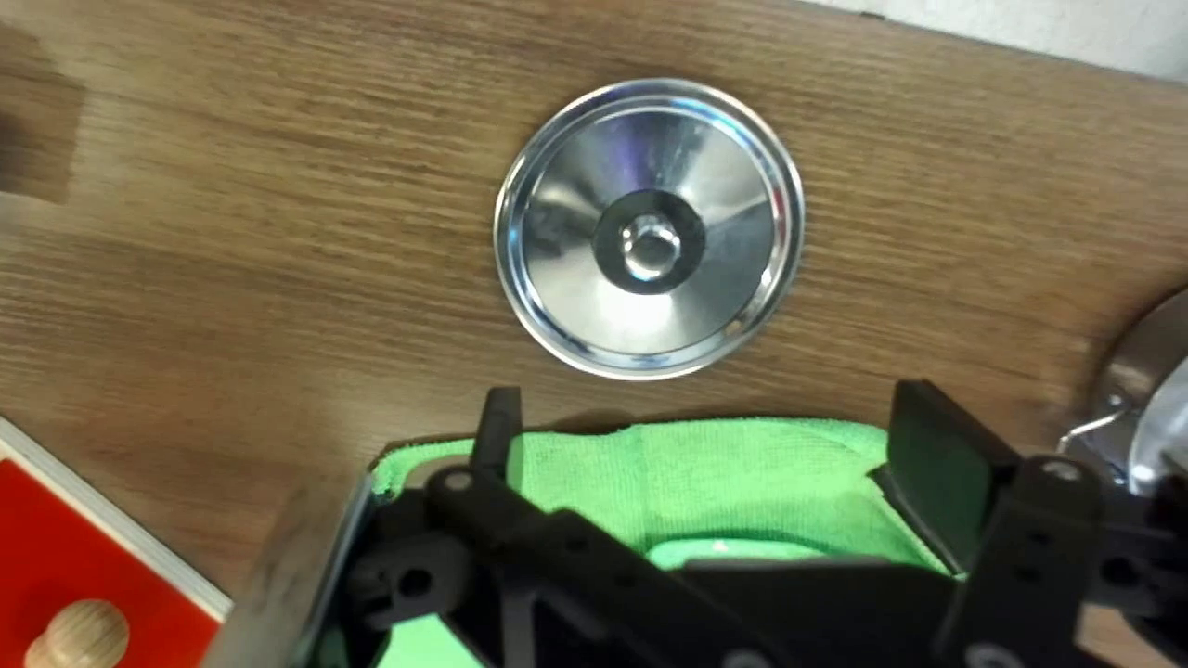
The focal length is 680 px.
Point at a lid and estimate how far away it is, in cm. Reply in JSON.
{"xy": [650, 210], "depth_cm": 21.5}
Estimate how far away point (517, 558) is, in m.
0.090
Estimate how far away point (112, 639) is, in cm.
21.4
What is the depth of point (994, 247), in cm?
22.7
